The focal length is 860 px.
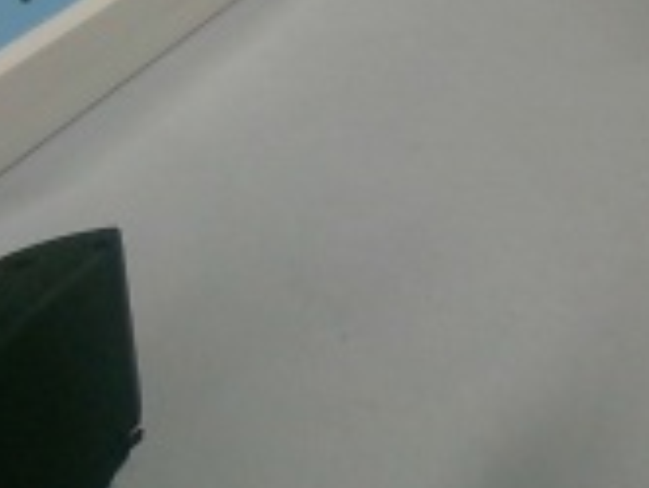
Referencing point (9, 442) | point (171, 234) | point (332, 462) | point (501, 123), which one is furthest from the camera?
point (501, 123)

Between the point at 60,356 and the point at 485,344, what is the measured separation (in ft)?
0.441

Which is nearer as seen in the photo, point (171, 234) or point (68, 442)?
point (68, 442)

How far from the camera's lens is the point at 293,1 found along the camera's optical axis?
265 millimetres

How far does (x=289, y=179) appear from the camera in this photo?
22.2cm

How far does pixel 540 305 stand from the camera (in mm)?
207

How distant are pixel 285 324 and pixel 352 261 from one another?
0.024 meters

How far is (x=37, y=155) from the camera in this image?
0.217 m

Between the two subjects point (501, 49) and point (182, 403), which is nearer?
point (182, 403)

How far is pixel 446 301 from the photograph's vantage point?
0.205 metres

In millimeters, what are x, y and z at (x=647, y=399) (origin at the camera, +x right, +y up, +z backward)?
(76, -37, -194)

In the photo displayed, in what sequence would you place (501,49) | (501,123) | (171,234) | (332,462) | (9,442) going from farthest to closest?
(501,49) > (501,123) > (171,234) > (332,462) > (9,442)

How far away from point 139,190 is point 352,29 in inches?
3.45

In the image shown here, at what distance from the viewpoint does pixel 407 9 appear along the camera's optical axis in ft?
0.886

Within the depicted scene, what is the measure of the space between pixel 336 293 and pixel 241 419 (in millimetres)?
37

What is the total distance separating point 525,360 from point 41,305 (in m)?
0.141

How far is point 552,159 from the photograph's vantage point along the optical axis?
0.239m

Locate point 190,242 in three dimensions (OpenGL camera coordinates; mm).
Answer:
(-30, 1, -207)

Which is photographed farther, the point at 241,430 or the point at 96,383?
the point at 241,430

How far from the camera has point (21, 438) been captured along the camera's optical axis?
75 mm

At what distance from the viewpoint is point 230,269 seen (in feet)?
0.670

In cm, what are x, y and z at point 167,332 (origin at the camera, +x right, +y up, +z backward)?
(-3.3, -1.9, -19.3)

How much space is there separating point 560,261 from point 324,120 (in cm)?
7.5
